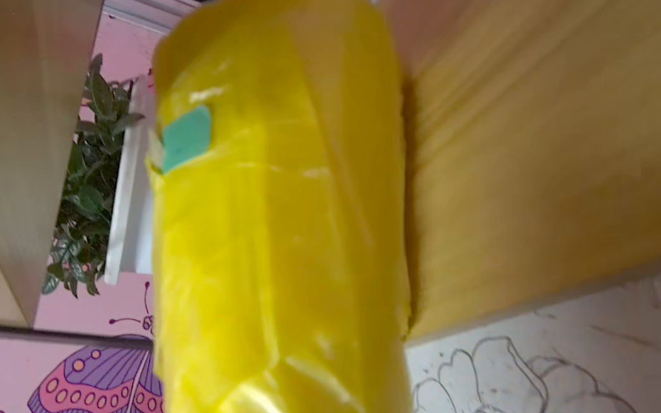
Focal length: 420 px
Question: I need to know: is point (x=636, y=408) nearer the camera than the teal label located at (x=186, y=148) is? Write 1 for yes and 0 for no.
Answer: 0

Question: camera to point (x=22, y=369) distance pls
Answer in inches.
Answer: 16.4 inches

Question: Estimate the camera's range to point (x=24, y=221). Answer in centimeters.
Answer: 10.9 centimeters

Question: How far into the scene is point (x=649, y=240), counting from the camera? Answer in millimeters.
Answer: 121 millimeters

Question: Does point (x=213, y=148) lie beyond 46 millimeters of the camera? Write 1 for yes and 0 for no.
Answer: 1

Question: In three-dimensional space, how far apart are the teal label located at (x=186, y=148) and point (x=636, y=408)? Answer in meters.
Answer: 0.135 meters

